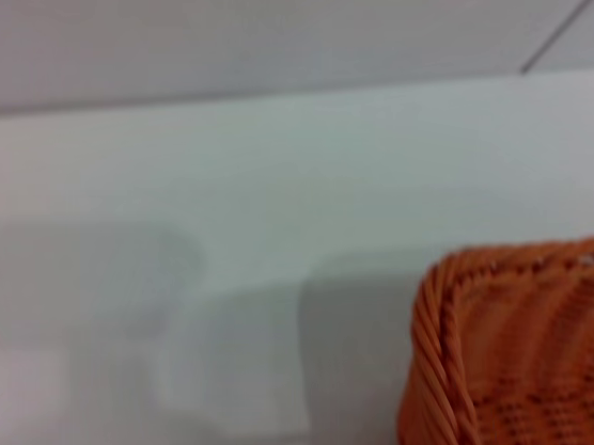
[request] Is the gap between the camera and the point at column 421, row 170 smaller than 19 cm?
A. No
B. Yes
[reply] A.
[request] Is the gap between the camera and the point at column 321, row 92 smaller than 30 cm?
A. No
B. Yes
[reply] A.
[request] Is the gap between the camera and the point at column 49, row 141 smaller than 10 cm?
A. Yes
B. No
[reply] B.
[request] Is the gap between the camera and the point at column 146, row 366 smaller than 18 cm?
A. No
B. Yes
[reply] A.
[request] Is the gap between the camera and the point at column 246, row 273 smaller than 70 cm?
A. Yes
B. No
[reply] A.
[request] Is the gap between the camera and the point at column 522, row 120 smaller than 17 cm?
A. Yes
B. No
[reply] B.
